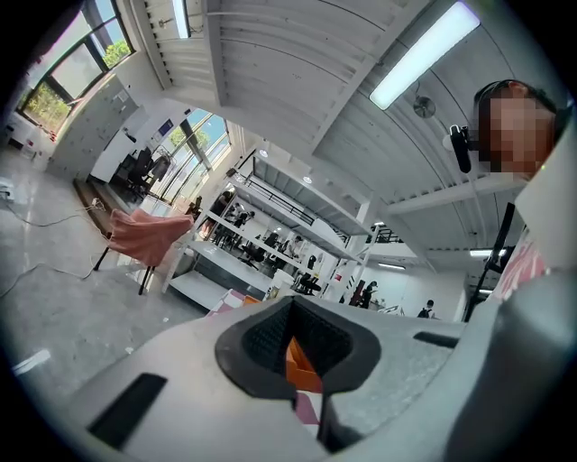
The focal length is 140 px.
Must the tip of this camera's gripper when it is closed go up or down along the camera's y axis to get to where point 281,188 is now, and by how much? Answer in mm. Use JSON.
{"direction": "up", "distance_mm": 672}

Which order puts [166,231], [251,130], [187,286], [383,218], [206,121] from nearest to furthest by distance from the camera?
[166,231]
[187,286]
[251,130]
[383,218]
[206,121]

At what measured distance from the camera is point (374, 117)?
123.0cm

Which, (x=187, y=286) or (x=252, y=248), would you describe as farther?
(x=252, y=248)

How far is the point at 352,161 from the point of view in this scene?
2.10 m

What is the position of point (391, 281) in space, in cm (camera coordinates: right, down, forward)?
(403.3, 203.2, 446.1)

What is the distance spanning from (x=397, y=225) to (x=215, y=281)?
3.70m

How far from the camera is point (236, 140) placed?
20.253 ft

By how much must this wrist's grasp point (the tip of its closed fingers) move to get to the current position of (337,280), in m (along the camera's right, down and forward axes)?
(0.686, 0.676, 1.731)

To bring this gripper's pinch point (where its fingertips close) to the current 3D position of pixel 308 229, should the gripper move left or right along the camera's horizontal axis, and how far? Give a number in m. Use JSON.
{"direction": "right", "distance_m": 0.212}

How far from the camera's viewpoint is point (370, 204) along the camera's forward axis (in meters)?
2.33

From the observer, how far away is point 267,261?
20.639 ft

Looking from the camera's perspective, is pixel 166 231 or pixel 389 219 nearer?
pixel 166 231

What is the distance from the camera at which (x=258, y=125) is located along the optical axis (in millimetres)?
2082

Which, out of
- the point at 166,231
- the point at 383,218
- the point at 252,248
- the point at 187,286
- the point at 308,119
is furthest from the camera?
the point at 252,248

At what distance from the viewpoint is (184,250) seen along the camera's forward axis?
1.19 metres

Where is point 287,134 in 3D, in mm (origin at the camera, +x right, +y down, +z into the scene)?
(-41, -1683, 2136)

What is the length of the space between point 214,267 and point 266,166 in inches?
62.40

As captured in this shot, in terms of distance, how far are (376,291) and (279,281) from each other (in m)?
6.09

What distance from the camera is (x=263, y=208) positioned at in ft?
6.12

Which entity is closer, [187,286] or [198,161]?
[187,286]

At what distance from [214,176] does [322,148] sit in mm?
6257

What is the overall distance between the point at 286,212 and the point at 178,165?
17.895 feet

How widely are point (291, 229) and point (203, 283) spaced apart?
147.8 cm

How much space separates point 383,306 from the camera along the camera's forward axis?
4.18 m

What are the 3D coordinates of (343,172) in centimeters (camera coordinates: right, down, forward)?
(98.6, -104.9, 231.4)

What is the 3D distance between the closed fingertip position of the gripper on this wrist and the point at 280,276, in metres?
0.46
